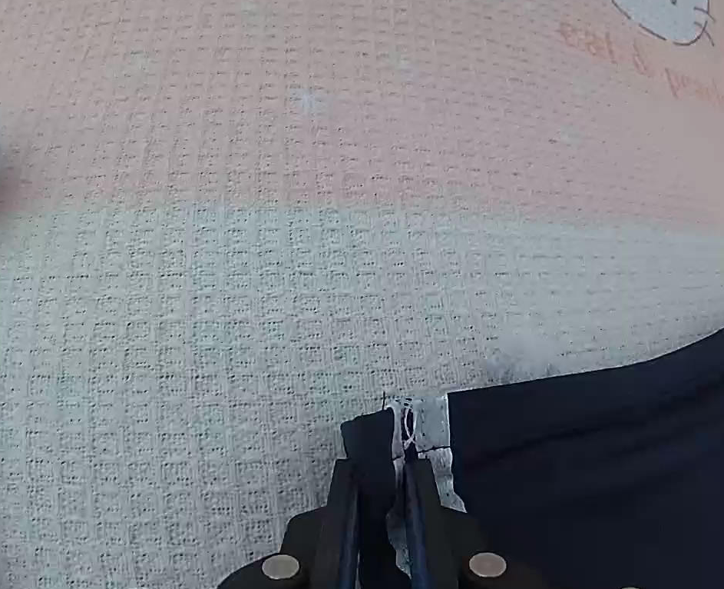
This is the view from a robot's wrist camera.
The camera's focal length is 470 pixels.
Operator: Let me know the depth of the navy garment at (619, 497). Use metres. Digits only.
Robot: 0.134
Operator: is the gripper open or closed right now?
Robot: it looks mostly closed, with its jaws pinched on the edge of the cloth.
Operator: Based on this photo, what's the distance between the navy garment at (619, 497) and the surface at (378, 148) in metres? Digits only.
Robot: 0.152
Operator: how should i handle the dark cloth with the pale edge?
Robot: grip it gently, don't yank the loose thread
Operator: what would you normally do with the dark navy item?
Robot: probably wear it as clothing
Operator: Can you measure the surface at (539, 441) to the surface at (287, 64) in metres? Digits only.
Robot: 0.169
